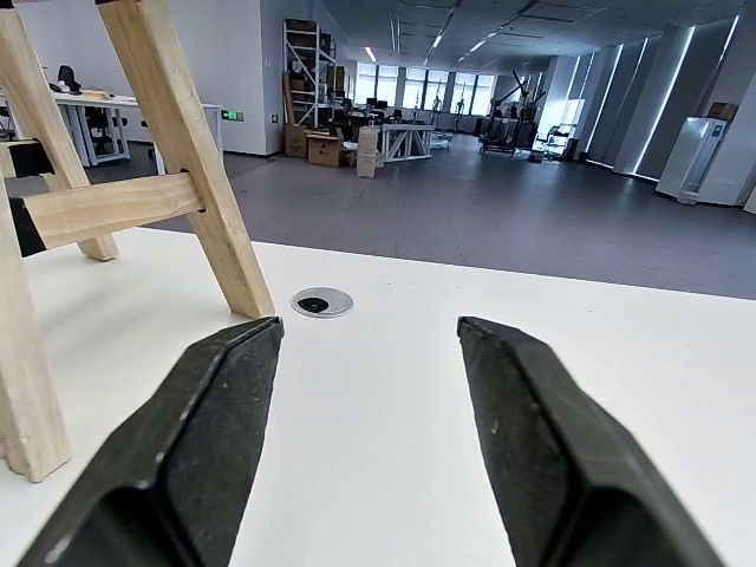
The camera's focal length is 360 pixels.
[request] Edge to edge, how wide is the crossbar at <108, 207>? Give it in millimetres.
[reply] approximately 25 millimetres
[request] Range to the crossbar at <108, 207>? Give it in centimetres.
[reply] approximately 19.5 centimetres
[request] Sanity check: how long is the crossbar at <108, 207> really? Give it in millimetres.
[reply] approximately 95 millimetres
